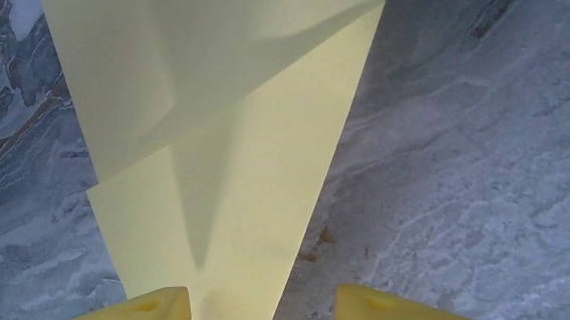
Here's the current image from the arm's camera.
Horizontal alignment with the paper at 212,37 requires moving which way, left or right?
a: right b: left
b: left
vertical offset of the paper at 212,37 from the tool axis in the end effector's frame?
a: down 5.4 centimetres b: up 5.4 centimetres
b: up 5.4 centimetres
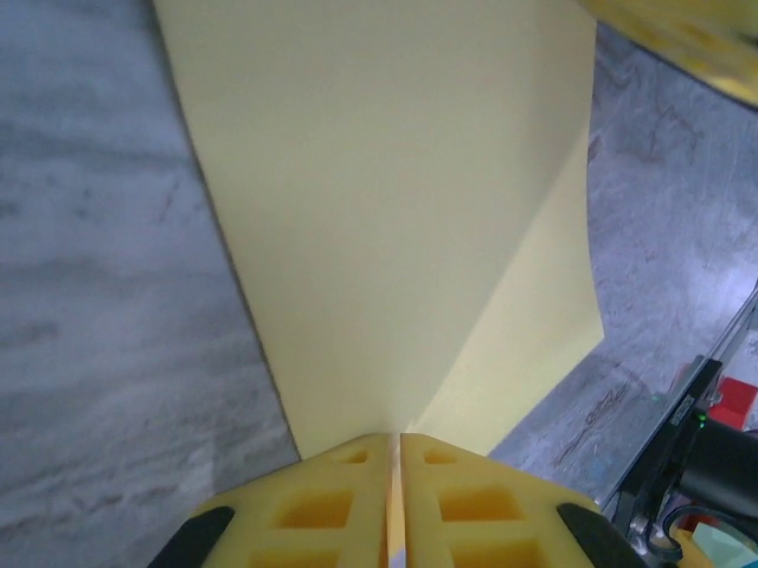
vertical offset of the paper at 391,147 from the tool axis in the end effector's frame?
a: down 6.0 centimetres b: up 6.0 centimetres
b: up 6.0 centimetres
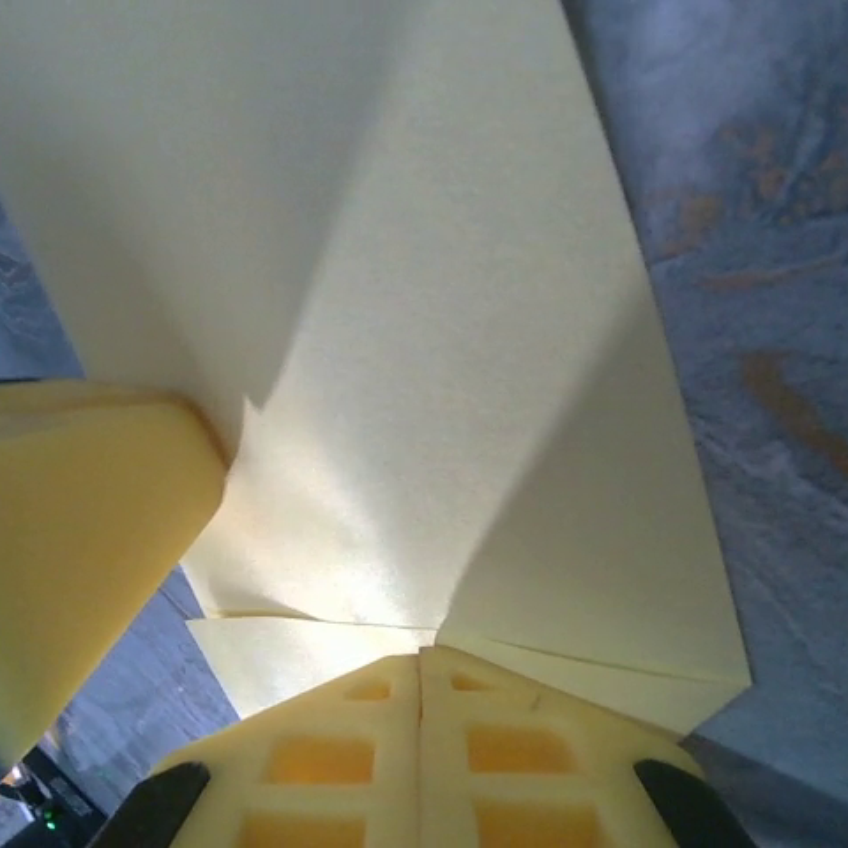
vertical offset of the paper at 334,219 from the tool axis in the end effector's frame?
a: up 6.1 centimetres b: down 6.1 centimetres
a: up 6.1 centimetres
